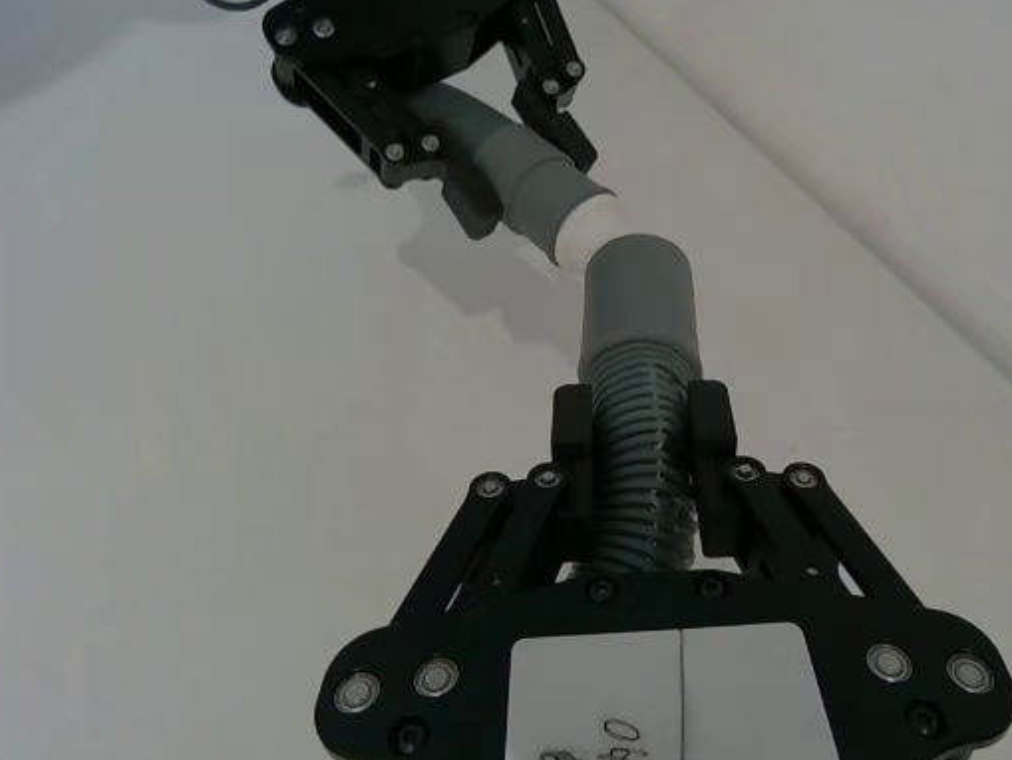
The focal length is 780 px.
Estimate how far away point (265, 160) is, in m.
0.42
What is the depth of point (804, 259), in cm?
45.6
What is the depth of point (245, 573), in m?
0.28
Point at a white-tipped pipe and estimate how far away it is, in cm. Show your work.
Location: (597, 219)
Endpoints: (554, 260), (622, 207)
Apparent size = √((622 − 554)² + (260 − 207)²) = 86 px
Actual size ≈ 2.2 cm
Depth = focal length × actual size / apparent size = 780 × 2.2 / 86 = 20.0 cm
